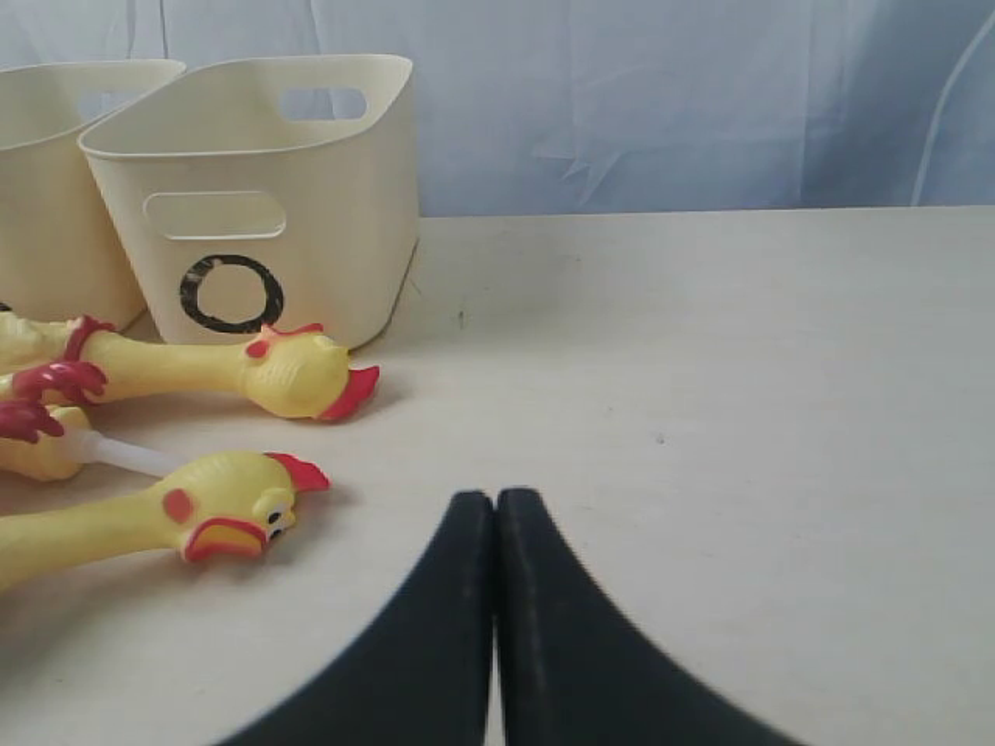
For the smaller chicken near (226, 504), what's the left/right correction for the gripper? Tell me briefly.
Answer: 116 millimeters left, roughly.
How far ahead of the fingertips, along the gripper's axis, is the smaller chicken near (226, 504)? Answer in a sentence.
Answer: The smaller chicken near (226, 504) is 194 millimeters ahead.
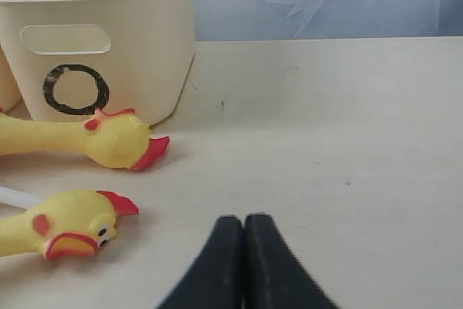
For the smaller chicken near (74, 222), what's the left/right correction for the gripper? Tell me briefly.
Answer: 115 millimeters left, roughly.
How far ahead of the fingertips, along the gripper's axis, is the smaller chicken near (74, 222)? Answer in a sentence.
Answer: The smaller chicken near (74, 222) is 195 millimeters ahead.
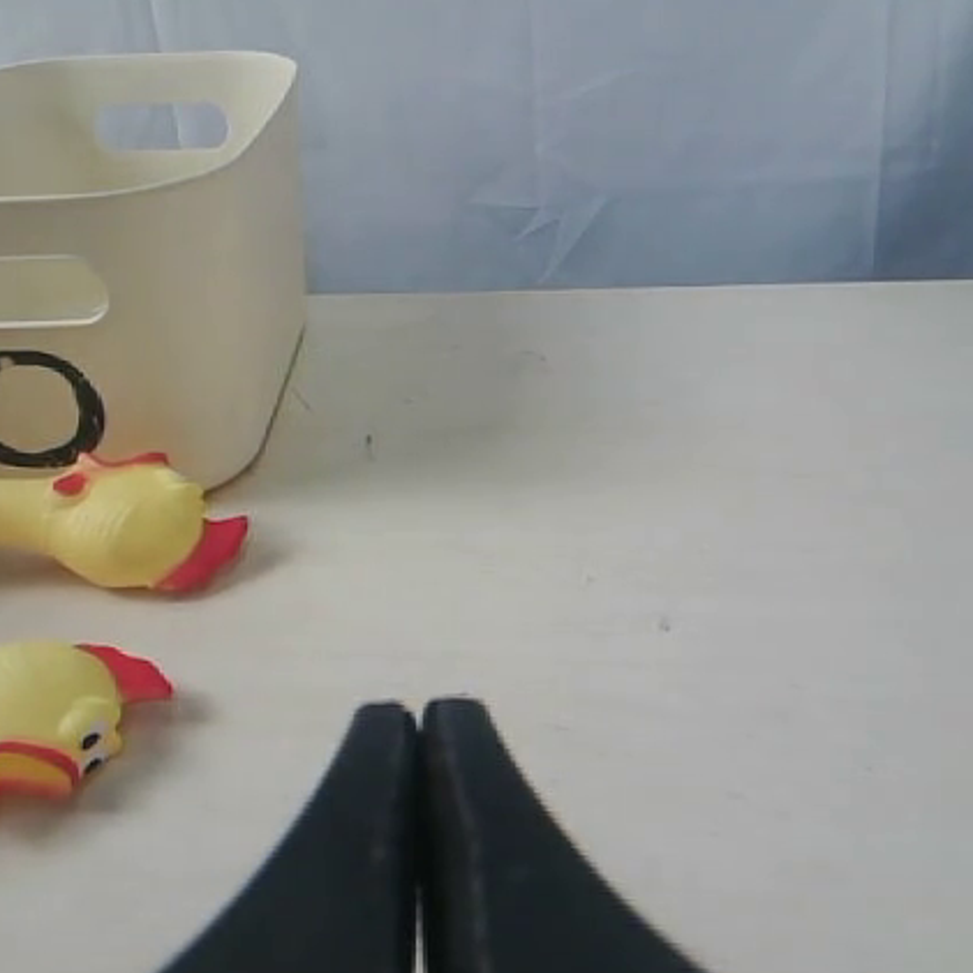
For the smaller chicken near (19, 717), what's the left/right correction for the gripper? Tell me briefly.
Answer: 116 millimeters left, roughly.
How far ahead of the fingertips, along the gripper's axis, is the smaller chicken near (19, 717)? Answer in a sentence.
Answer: The smaller chicken near (19, 717) is 195 millimeters ahead.
